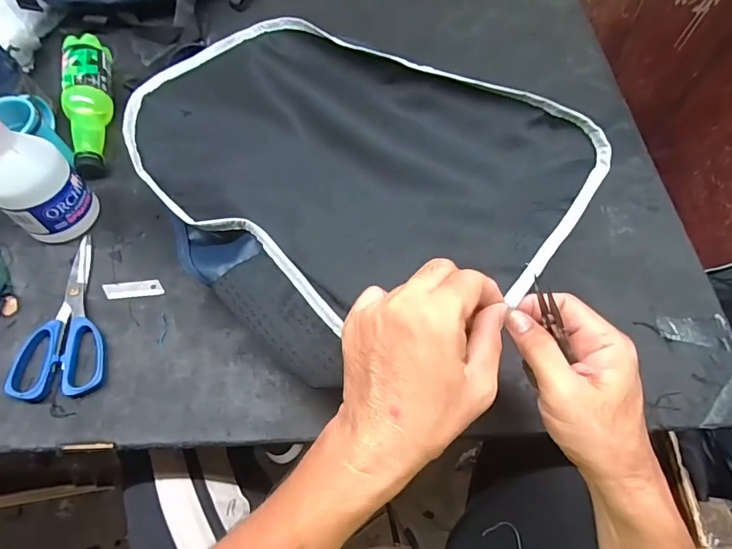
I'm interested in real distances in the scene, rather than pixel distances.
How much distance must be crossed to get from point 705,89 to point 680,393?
1.272 metres

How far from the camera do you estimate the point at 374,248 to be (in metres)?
0.398

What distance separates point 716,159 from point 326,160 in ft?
4.355

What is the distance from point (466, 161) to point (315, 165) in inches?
6.05

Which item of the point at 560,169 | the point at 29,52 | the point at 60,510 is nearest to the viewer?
the point at 560,169

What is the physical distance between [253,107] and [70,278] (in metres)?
0.267

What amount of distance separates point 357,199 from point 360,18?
44.9cm

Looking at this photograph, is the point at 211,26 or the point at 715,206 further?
the point at 715,206

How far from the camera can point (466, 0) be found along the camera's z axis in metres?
0.725

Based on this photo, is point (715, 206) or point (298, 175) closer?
point (298, 175)

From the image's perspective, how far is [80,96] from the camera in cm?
52.9

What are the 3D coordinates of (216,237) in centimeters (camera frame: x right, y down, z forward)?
(-14.5, -3.6, 41.6)

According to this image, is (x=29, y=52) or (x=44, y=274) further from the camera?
(x=29, y=52)

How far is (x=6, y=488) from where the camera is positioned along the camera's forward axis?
110.1 centimetres

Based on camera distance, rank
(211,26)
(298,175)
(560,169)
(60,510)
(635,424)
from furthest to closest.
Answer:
(60,510), (211,26), (298,175), (560,169), (635,424)

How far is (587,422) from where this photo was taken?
0.272 m

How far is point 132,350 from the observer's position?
425 mm

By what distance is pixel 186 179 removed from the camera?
429mm

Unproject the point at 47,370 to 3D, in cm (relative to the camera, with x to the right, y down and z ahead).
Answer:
(-30.2, 9.1, 40.6)

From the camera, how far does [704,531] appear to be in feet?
1.651

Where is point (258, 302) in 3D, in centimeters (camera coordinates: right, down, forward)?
(-9.0, 2.3, 36.0)

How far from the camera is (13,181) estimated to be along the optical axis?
40.9 cm

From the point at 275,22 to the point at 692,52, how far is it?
4.440 feet
